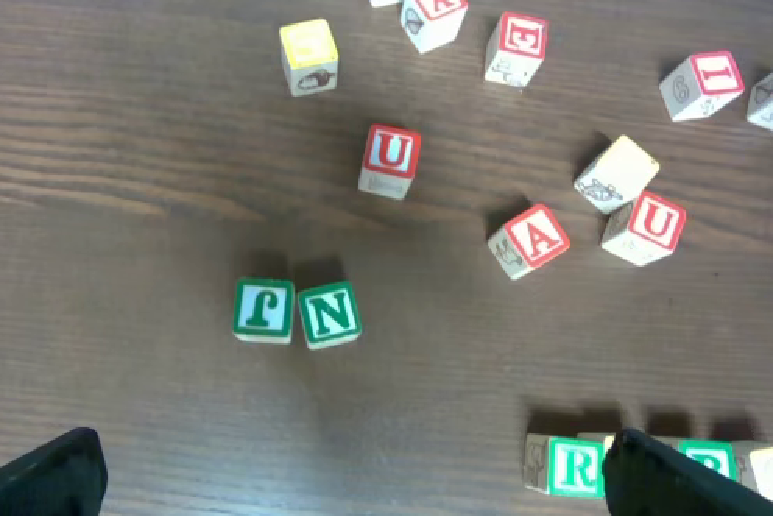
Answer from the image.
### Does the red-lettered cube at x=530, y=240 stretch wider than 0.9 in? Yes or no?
yes

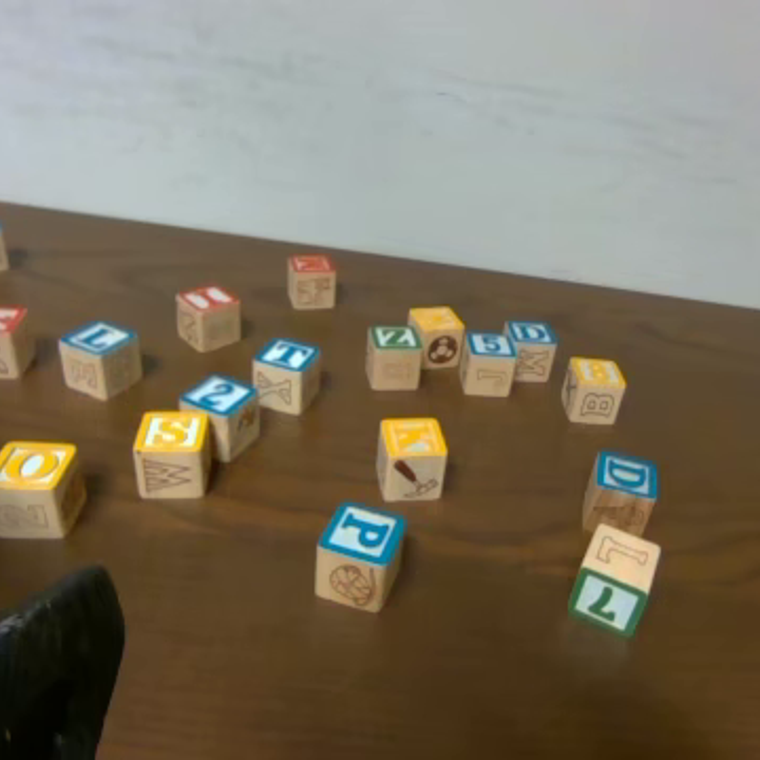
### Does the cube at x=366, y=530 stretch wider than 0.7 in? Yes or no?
yes

